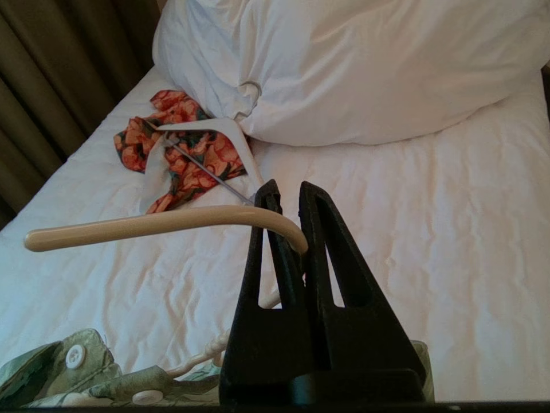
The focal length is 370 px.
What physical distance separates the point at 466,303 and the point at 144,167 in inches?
29.81

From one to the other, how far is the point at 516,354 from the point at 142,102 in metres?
1.104

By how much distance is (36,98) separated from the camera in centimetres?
148.2

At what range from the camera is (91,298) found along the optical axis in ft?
2.281

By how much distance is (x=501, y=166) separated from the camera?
73.8 cm

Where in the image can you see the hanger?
(166, 226)

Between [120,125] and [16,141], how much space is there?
71.8 centimetres

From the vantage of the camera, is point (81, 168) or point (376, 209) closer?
point (376, 209)

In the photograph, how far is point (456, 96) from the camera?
796mm

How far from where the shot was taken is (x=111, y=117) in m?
1.132

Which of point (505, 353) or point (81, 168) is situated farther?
point (81, 168)

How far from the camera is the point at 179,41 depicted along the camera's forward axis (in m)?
1.009

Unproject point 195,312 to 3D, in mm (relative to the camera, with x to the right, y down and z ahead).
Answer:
(-141, 187, 647)

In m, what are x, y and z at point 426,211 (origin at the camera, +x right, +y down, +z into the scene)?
(0.282, 0.010, 0.696)

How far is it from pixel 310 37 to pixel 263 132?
0.217 metres

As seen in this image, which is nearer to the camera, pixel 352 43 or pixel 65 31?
pixel 352 43

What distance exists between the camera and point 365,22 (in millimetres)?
722

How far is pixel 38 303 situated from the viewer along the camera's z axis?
0.698 meters
